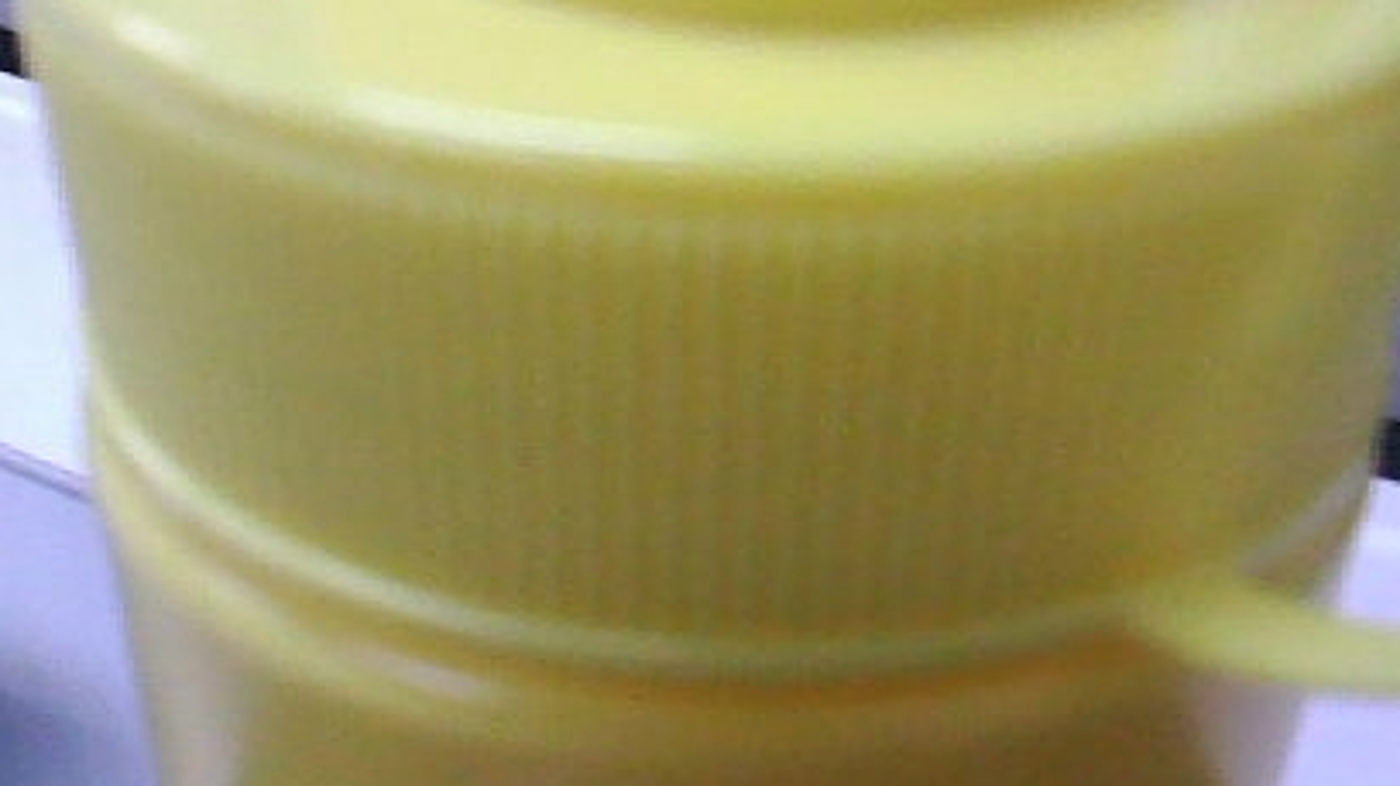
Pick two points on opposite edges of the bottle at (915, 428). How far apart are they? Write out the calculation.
True size ≈ 5.6 cm
Endpoints: (126, 560), (1389, 350)
Apparent size = √((1389 − 126)² + (560 − 350)²) = 1280 px
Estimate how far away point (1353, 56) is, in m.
0.07
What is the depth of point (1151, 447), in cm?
6.2
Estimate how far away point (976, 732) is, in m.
0.06
